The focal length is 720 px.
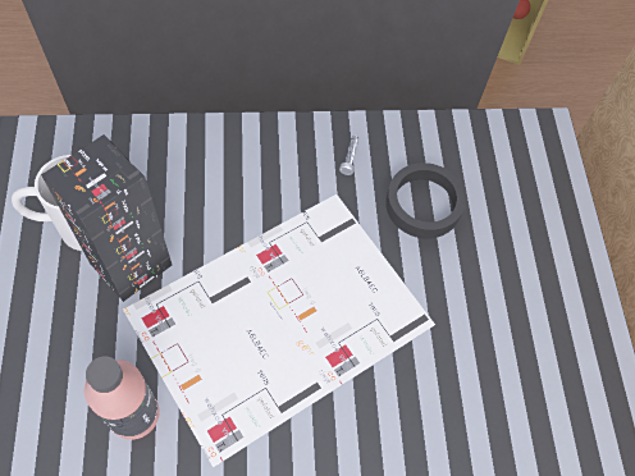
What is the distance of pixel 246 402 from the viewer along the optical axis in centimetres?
78.9

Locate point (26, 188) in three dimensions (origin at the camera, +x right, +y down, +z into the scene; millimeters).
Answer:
(-321, -54, 799)

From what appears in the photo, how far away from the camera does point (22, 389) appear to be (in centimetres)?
78.5

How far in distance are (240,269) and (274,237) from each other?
6.0cm

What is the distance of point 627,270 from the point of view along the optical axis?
0.945m

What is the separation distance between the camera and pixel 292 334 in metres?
0.828

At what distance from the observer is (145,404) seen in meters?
0.708

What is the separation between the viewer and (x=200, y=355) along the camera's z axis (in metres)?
0.812

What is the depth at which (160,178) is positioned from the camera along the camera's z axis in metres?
0.916

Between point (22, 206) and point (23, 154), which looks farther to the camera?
point (23, 154)

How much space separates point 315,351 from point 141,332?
0.199m

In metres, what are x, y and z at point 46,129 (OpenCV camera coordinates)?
(-0.352, -0.140, 0.942)

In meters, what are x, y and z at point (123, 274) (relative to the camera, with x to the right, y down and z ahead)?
(-0.212, 0.040, 0.790)

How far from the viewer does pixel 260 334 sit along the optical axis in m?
0.826

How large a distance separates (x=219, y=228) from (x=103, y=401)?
0.289m

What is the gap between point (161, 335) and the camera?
82.0 centimetres

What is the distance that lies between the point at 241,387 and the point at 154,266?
17.1cm

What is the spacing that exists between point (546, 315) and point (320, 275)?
27.5 centimetres

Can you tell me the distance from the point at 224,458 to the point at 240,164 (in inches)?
14.60
